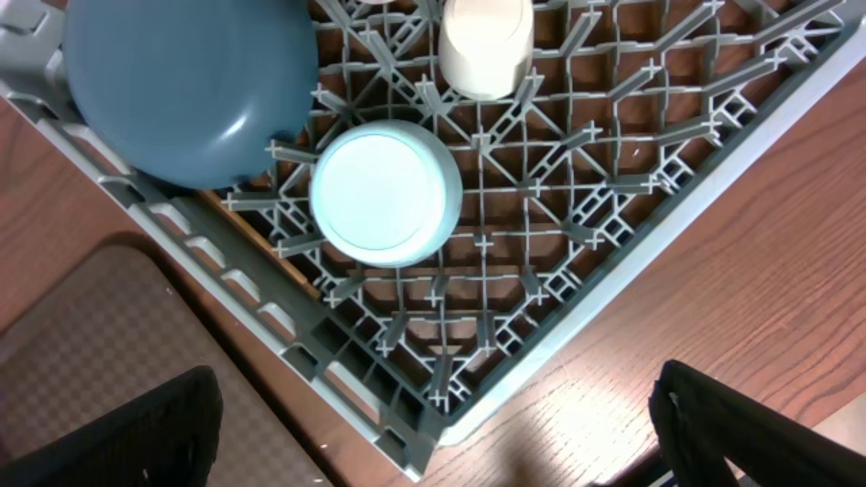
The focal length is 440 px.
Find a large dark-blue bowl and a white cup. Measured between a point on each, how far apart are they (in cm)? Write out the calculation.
Large dark-blue bowl: at (190, 88), depth ≈ 31.2 cm
White cup: at (483, 49), depth ≈ 28.6 cm
Difference in the image plane ≈ 20.7 cm
Depth difference = 31.2 − 28.6 = 2.6 cm
Straight-line distance = √(difference in the image plane² + depth difference²) = √(20.7² + 2.6²) = 20.9 cm
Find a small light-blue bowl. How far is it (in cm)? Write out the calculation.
Position in the image: (386, 192)
Edges: (309, 194), (463, 194)
Apparent span = 463 − 309 = 154 px
Actual span ≈ 11.2 cm
Distance = focal length × actual span / apparent span = 440 × 11.2 / 154 = 32.0 cm
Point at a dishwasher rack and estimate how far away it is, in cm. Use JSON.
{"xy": [535, 355], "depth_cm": 38.0}
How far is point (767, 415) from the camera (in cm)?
6.8
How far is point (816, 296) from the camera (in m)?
0.38
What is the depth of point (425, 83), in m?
0.32
